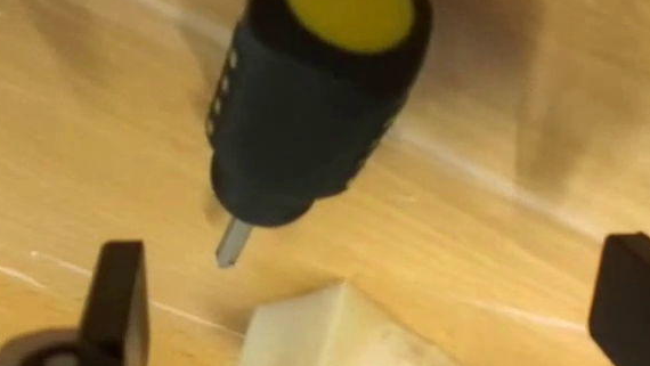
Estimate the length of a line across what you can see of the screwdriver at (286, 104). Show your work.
Physical span ≈ 3.2 cm
Edge pixels: (219, 76), (379, 143)
Span in the image = √((379 − 219)² + (143 − 76)²) = 173 px
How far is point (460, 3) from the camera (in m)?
0.155
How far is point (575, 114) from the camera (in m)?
0.168
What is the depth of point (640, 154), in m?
0.171
